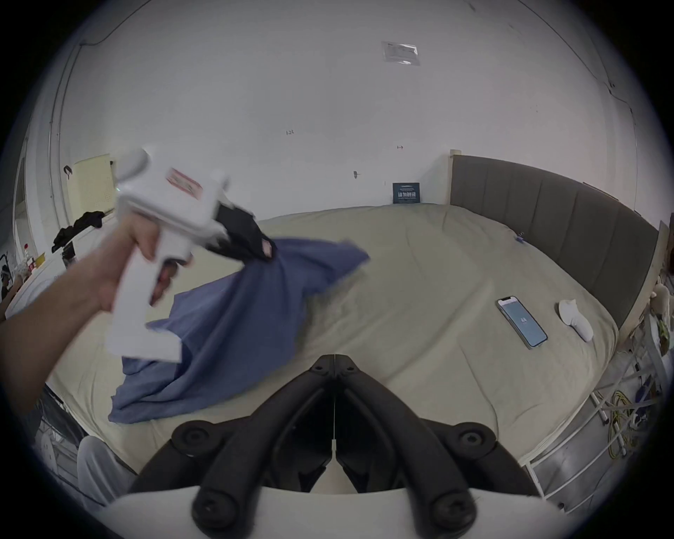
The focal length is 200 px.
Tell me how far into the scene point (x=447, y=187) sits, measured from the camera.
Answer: 108.1cm
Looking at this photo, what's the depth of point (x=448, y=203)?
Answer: 109.2cm
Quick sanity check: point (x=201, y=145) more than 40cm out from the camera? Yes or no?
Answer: yes
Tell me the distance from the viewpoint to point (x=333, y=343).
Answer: 32.7cm
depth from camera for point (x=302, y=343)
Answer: 33.0cm
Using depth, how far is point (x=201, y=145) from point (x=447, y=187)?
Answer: 154.0cm
